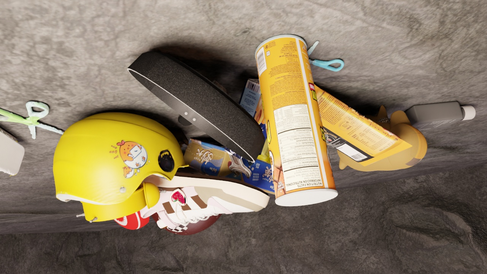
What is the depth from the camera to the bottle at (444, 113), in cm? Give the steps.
Edges: (408, 118), (475, 110)
True span across the line of sight ≈ 17.1 cm
Span in pixels = sqrt((475 - 408)^2 + (118 - 110)^2) = 67 px
Focal length ≈ 350 px
Depth = focal length * true span / span in pixels = 350 * 17.1 / 67 = 89.3 cm
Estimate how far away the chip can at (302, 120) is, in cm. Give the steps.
Edges: (274, 36), (309, 204)
True span across the line of sight ≈ 22.6 cm
Span in pixels = sqrt((309 - 274)^2 + (204 - 36)^2) = 172 px
Depth = focal length * true span / span in pixels = 350 * 22.6 / 172 = 46.0 cm
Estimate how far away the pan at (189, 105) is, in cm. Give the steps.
Edges: (140, 55), (261, 150)
True span across the line of sight ≈ 23.8 cm
Span in pixels = sqrt((261 - 140)^2 + (150 - 55)^2) = 154 px
Depth = focal length * true span / span in pixels = 350 * 23.8 / 154 = 54.1 cm
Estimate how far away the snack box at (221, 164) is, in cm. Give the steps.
Edges: (187, 146), (272, 172)
True span across the line of sight ≈ 21.7 cm
Span in pixels = sqrt((272 - 187)^2 + (172 - 146)^2) = 89 px
Depth = focal length * true span / span in pixels = 350 * 21.7 / 89 = 85.3 cm
